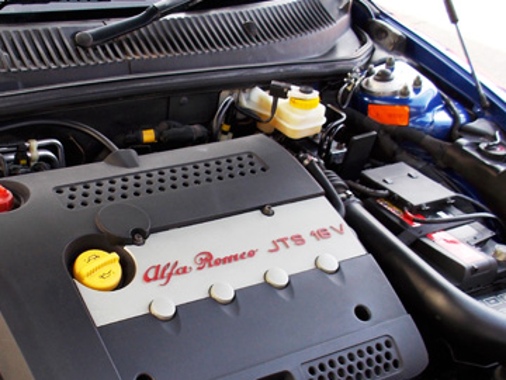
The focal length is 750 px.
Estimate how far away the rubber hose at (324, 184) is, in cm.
139.6
